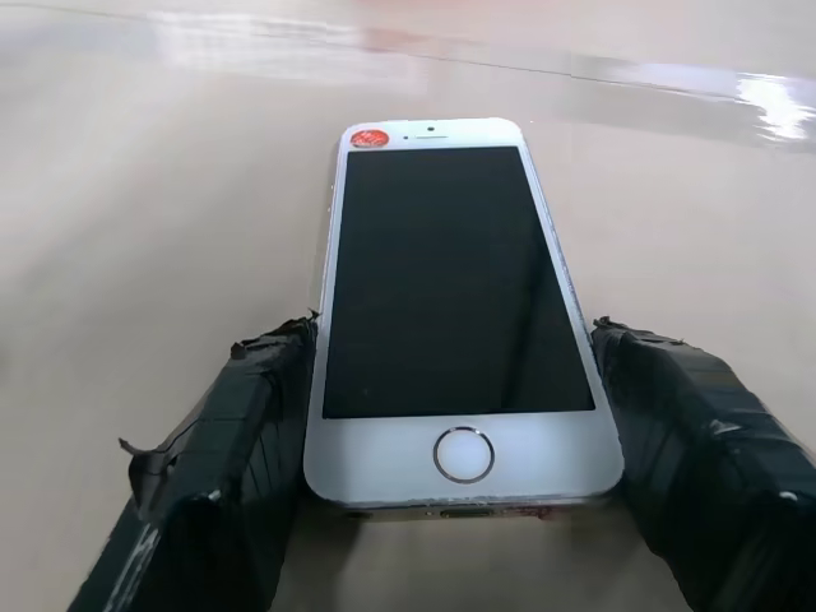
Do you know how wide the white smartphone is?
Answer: 5.2cm
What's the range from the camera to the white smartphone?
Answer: 8.9cm
